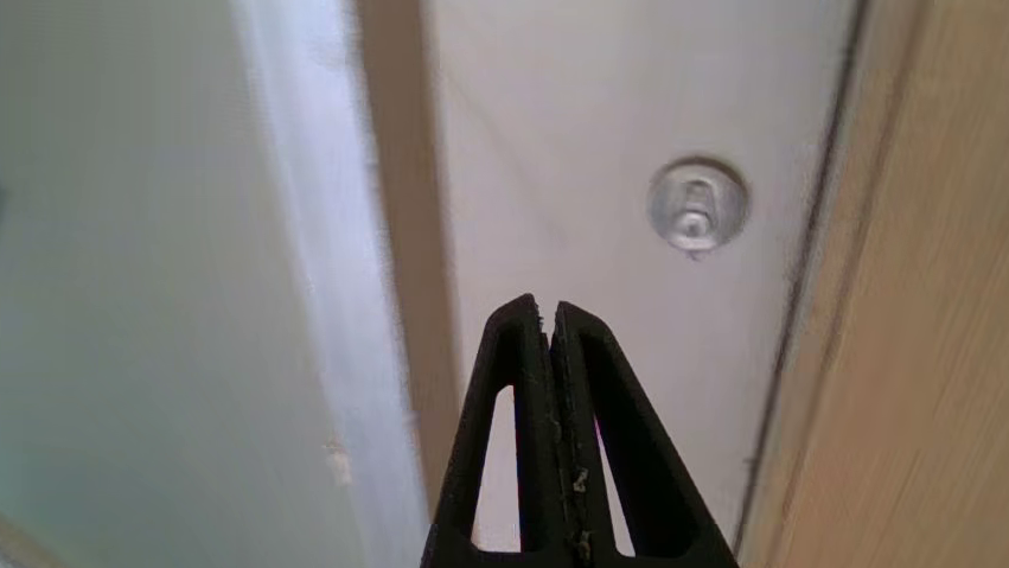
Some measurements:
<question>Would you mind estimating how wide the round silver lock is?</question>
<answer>4.9cm</answer>
